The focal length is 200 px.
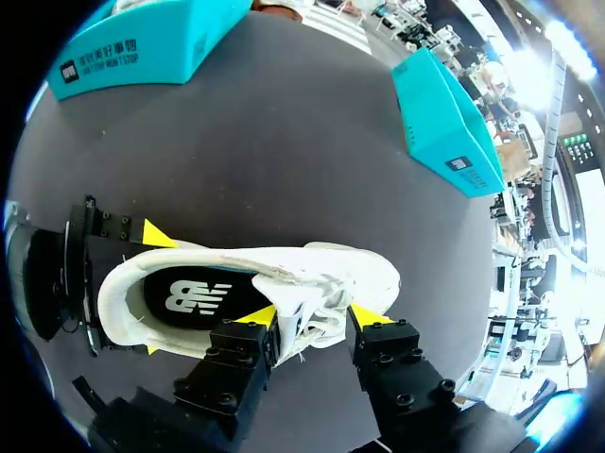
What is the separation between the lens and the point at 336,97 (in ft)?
0.923

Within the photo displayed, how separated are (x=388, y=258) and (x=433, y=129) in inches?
10.05

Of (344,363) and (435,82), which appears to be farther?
(435,82)

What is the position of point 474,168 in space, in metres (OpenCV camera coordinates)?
(0.361, -0.145, 0.330)

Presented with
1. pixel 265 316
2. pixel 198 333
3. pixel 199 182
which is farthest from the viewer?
pixel 199 182

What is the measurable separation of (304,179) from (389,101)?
1.027 ft

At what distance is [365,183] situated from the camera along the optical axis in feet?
0.930

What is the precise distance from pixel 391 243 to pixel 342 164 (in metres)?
0.141

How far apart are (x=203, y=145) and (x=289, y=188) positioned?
11.7cm

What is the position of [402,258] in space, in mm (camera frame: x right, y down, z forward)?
(142, 43, 305)

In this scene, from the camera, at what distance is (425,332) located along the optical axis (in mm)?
327

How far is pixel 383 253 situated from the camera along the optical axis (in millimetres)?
286

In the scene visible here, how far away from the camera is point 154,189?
0.159 meters

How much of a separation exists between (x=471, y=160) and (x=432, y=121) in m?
0.124

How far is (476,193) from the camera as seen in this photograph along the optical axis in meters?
0.454

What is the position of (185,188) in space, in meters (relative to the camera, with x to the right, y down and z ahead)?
(-0.139, -0.047, 0.176)

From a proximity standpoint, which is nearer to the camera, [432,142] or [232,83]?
[232,83]

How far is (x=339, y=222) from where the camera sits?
0.840 ft

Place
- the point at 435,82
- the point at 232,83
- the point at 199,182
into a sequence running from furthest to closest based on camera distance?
the point at 435,82, the point at 232,83, the point at 199,182

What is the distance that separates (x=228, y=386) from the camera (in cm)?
4.9

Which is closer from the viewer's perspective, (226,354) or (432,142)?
(226,354)

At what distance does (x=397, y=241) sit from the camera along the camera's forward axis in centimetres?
30.3

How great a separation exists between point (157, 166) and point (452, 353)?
0.742 metres
